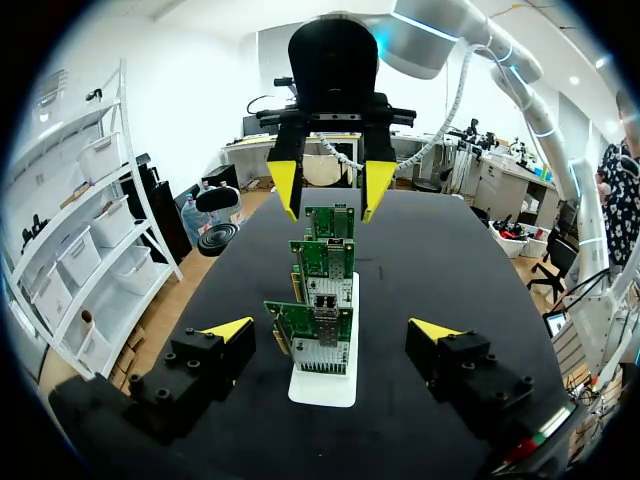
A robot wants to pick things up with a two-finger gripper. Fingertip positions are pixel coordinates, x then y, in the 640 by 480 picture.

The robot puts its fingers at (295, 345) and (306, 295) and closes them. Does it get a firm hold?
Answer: Yes

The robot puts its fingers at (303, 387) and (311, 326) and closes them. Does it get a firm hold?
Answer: No

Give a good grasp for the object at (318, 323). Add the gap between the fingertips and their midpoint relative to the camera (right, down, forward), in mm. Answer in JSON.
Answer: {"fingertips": [[253, 323], [366, 314]], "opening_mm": 87, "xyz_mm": [-16, 57, 150]}

